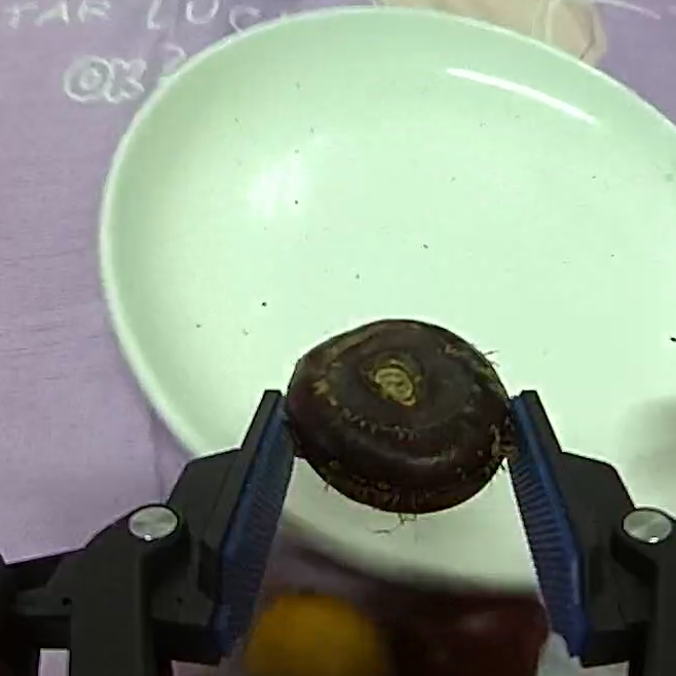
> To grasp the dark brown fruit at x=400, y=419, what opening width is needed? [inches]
about 1.5in
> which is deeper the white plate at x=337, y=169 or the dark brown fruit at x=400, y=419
the white plate
